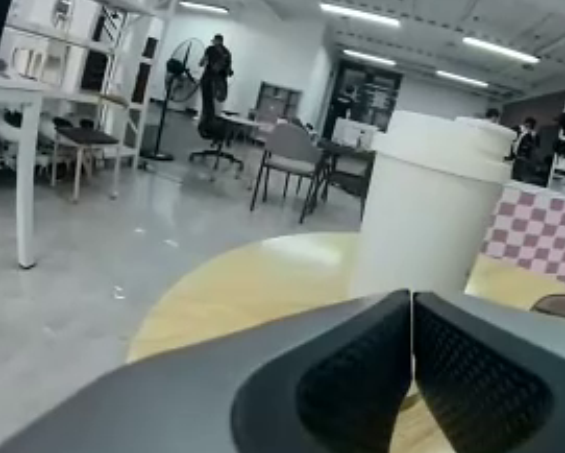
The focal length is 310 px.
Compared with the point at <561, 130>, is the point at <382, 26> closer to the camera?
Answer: Nope.
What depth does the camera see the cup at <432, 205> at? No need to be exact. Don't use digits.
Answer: Fifteen centimetres.
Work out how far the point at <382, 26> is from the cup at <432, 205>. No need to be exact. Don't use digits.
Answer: Four hundred seventy-four centimetres.
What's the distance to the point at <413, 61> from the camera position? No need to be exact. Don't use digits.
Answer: Three hundred eighty-one centimetres.
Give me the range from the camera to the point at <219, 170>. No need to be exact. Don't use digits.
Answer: Three hundred seventy-seven centimetres.
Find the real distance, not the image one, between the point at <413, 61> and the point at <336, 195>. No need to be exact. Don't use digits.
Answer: Two hundred twenty-eight centimetres.
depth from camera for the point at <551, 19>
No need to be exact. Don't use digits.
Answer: Two hundred twenty-six centimetres.
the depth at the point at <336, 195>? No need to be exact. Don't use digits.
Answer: Three hundred eighty-five centimetres.
